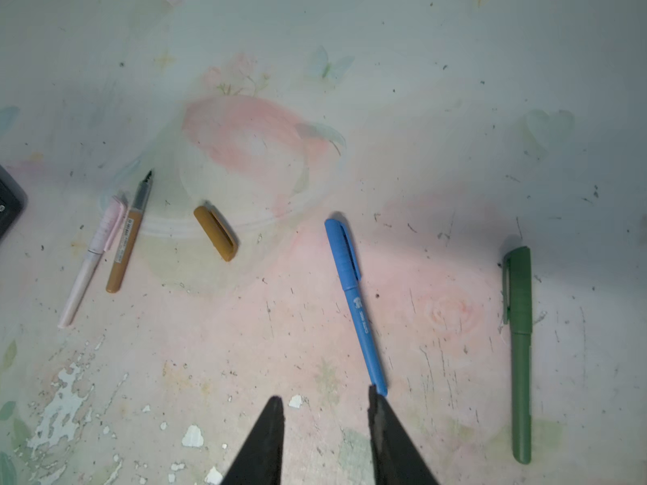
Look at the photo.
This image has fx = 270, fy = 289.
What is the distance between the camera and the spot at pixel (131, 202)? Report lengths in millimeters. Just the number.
295
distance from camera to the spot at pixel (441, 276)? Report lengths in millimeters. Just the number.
217
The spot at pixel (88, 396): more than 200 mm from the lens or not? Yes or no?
Yes.
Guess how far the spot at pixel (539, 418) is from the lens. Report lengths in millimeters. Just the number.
187
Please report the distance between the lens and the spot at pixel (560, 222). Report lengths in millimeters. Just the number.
207
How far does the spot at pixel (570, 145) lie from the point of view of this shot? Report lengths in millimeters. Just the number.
216
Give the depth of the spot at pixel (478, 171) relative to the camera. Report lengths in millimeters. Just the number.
226
